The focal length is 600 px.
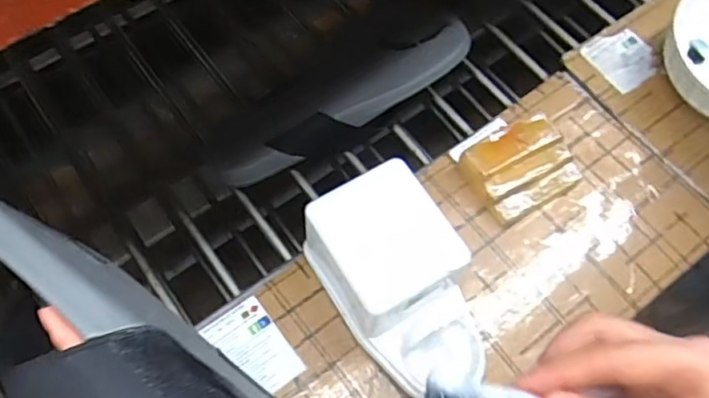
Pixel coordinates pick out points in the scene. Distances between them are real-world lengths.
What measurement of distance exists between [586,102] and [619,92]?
4.8cm

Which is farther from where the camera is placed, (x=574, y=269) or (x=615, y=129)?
(x=615, y=129)

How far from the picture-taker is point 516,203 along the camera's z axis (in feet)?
1.981

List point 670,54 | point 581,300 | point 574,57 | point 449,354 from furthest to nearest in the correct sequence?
point 574,57 > point 670,54 > point 581,300 > point 449,354

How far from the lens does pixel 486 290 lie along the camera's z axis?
0.578m

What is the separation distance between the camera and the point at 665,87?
0.688 m

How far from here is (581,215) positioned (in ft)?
2.031

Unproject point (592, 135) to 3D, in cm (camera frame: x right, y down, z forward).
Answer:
(25.1, -6.7, 65.3)

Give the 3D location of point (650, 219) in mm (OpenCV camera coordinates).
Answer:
(295, 21, 618)

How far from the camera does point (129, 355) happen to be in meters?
0.243

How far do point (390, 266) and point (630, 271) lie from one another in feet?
0.862

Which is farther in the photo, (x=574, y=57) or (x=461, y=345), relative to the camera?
(x=574, y=57)

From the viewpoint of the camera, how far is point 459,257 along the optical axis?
1.572 ft

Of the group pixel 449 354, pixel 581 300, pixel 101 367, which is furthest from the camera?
pixel 581 300

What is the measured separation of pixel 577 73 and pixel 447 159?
7.75 inches

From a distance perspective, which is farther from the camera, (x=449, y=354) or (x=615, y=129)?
(x=615, y=129)

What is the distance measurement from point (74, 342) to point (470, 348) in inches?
14.36

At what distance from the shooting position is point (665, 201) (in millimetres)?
629

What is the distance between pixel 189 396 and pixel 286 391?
309 millimetres

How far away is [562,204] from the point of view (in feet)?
2.033

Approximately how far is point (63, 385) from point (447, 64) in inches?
19.58

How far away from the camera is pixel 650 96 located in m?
0.692

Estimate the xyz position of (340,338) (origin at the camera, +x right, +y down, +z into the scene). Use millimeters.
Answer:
(-13, 127, 550)
